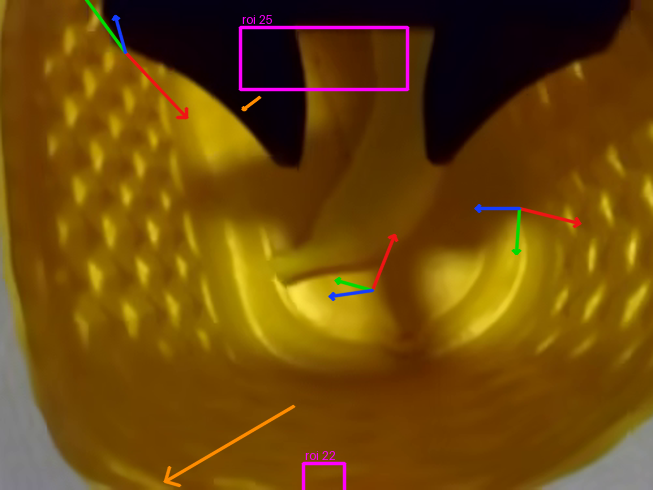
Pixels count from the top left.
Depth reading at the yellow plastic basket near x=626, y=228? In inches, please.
5.4 in
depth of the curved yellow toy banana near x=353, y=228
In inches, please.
8.1 in
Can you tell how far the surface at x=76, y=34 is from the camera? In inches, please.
6.1 in
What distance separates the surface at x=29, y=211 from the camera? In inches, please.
4.7 in
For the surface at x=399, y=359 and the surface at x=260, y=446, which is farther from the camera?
the surface at x=399, y=359
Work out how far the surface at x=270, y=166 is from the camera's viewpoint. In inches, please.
8.4 in
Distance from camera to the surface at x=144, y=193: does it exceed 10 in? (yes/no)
no
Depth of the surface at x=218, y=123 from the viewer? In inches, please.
8.6 in
